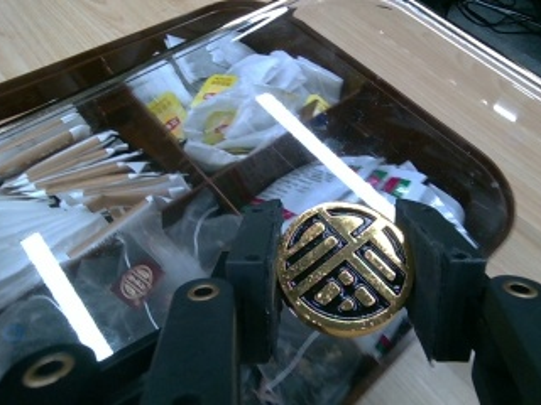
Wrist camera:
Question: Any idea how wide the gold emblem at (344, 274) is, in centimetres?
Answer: I'd say 3.0 cm.

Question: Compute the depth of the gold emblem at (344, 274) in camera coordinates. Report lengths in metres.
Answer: Close to 0.083 m.

